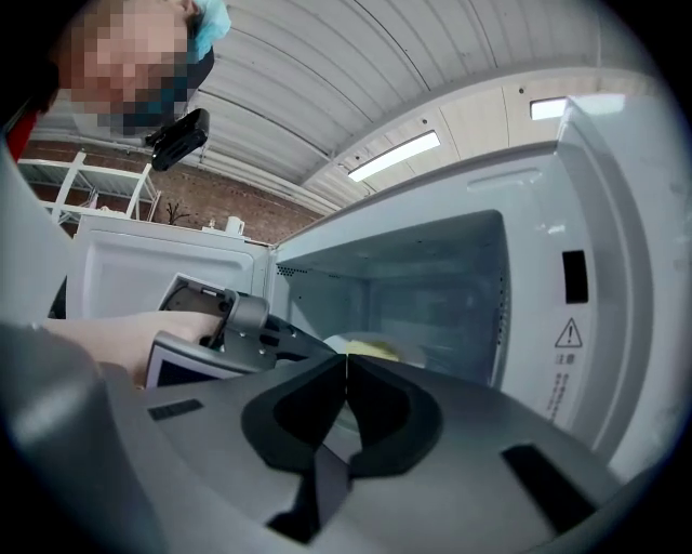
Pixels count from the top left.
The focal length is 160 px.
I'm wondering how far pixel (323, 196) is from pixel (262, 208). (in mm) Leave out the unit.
1191

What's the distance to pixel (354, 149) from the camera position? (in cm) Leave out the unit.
156.6

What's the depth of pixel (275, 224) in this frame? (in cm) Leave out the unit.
231.6

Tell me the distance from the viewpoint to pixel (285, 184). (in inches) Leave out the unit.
80.1

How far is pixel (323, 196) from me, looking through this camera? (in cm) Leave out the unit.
287.4

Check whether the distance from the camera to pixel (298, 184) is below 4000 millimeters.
yes

